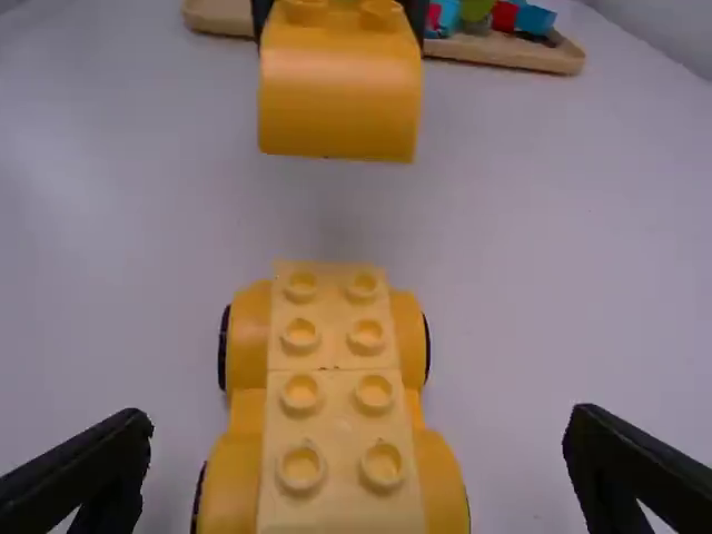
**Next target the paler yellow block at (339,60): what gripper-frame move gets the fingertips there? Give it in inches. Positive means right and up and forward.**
-0.2, +2.9, +1.1

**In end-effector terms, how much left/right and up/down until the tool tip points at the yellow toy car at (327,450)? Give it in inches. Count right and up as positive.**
-0.3, -0.1

